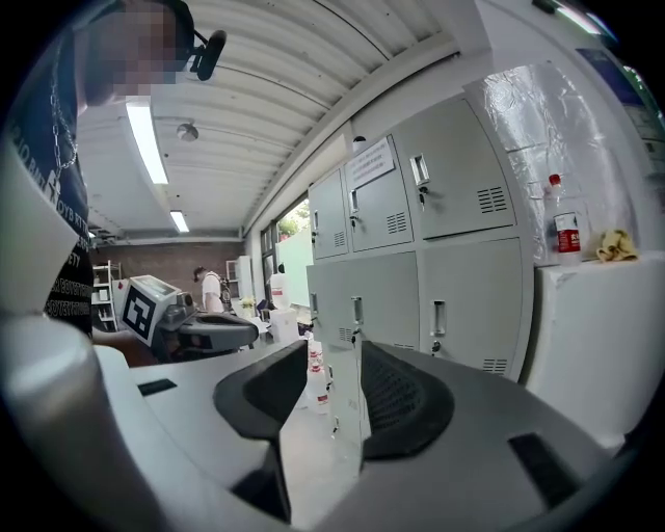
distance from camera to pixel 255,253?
Around 13.0 feet.
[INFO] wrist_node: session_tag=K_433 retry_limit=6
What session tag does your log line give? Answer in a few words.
K_433
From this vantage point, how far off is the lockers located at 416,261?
Around 1.5 feet.
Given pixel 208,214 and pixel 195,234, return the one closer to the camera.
Pixel 208,214.
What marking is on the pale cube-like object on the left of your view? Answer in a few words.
A black and white square marker
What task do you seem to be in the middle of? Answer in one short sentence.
No clear task is visible, as your gripper is open and empty in front of some lockers.
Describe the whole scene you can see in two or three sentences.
The view shows a bright indoor room with a ribbed white ceiling, strip lights and a bank of grey metal lockers beyond the open gripper. A person stands close by on the left, and another person in a white top and dark cap is further back. On the right, a bottle and a crumpled yellow cloth sit on a white surface.
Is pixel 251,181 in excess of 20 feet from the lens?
No.
